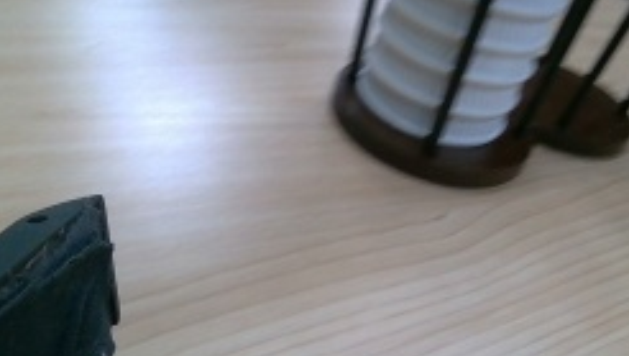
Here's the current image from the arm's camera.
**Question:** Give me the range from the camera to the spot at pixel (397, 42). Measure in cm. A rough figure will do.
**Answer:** 25 cm.

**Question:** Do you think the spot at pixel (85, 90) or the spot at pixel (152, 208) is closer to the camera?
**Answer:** The spot at pixel (152, 208).

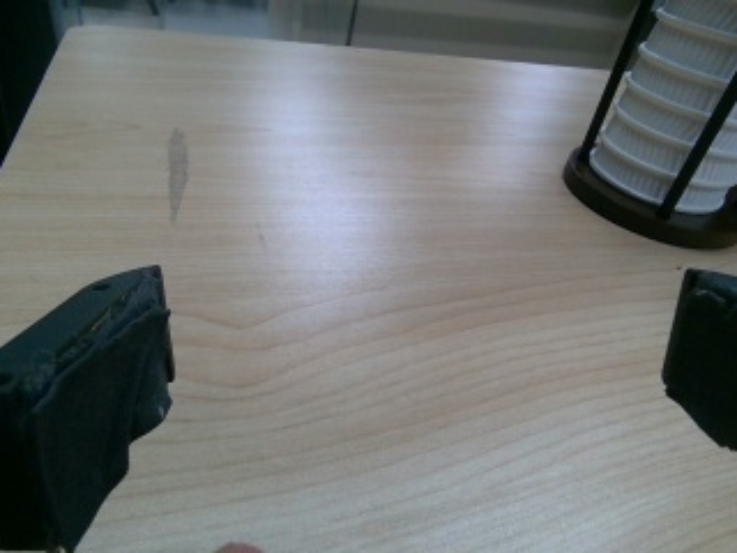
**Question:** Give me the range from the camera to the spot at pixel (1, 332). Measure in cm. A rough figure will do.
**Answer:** 15 cm.

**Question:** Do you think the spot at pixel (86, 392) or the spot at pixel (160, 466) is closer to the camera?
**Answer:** The spot at pixel (86, 392).

